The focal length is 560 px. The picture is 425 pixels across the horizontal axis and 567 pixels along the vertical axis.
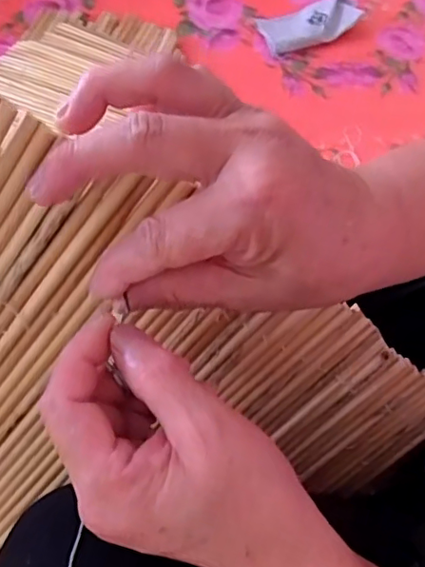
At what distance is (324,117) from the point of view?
950mm

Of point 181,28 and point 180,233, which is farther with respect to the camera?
point 181,28

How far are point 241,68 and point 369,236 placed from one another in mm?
818

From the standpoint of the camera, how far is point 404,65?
40.13 inches

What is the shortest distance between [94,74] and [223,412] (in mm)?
132

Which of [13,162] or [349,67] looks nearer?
[13,162]

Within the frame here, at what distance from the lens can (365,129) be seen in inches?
37.05

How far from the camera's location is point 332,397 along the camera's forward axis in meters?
0.330

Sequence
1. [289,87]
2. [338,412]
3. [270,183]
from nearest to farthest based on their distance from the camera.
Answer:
[270,183] < [338,412] < [289,87]

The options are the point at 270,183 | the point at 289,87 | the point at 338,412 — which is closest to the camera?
the point at 270,183

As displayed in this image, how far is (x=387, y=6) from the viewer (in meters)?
1.086

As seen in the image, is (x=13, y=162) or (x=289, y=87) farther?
(x=289, y=87)

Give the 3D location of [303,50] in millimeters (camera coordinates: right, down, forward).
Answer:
(152, -383, 1006)

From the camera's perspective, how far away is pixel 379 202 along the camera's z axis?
23.9cm

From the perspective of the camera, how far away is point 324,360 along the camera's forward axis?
31.3 cm

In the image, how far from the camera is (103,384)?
0.739ft

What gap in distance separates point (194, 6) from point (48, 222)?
3.088 feet

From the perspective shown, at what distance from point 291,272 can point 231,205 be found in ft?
0.118

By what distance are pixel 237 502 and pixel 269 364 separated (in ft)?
0.397

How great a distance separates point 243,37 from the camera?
101.6 centimetres

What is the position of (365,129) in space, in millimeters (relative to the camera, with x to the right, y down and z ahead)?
(243, -238, 941)

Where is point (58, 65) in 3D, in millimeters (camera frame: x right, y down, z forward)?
(-246, -338, 931)

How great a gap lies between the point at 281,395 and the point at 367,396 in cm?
5.5
